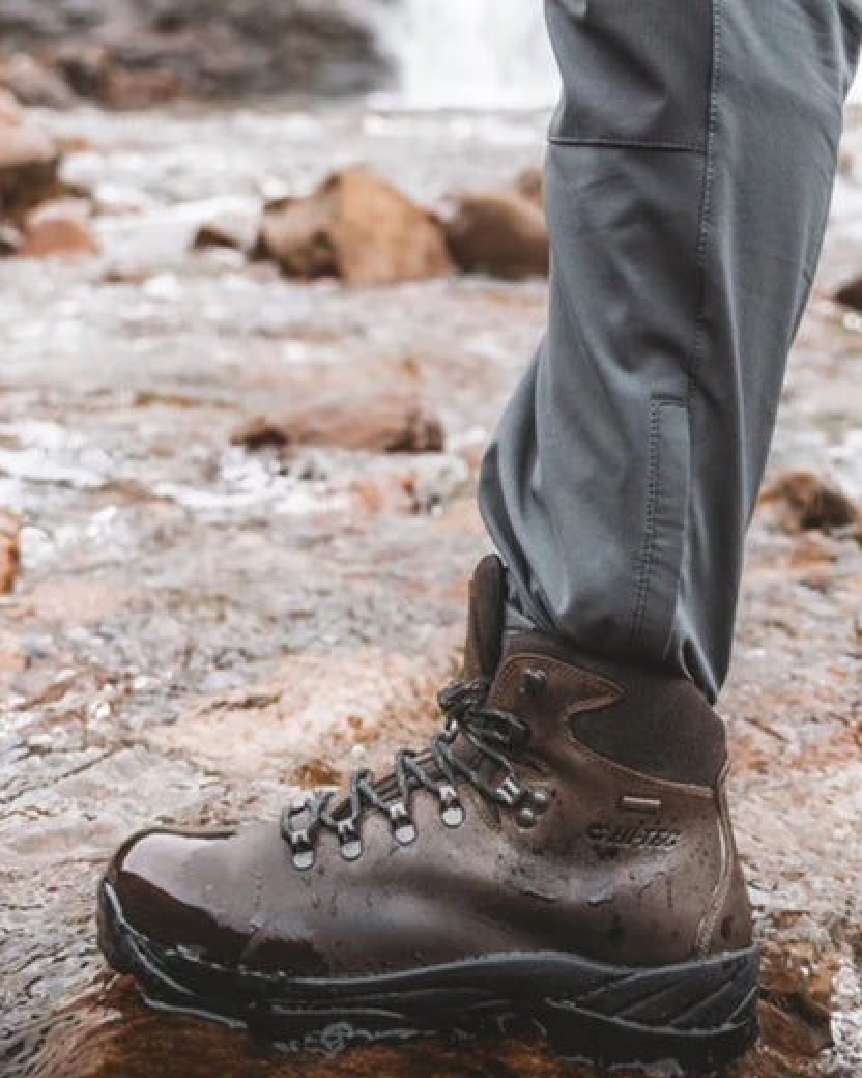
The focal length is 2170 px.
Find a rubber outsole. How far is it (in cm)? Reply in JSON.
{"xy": [467, 1000], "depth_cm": 101.4}
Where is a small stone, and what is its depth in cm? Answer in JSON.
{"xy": [351, 423], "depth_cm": 226.2}
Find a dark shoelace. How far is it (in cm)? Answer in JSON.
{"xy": [419, 776], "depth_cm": 104.5}
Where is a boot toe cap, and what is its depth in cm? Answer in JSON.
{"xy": [175, 892], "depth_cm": 103.4}
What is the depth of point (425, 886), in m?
1.022
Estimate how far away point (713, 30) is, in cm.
94.0
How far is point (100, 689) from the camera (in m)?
1.430
